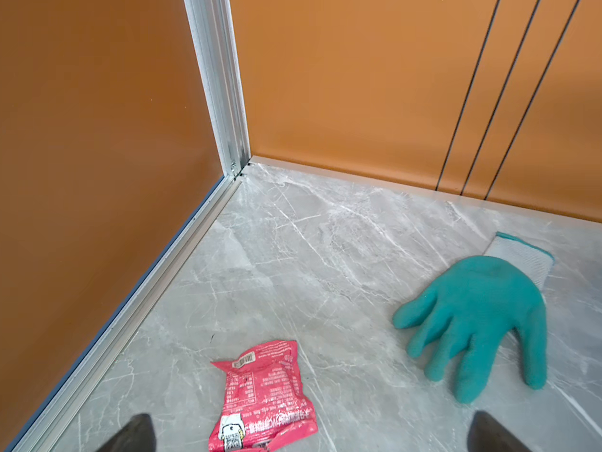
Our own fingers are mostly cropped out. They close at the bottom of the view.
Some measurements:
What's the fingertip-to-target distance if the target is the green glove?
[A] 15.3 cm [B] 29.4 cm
B
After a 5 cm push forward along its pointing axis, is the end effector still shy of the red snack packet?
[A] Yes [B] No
A
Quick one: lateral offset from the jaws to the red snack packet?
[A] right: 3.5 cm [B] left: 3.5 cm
B
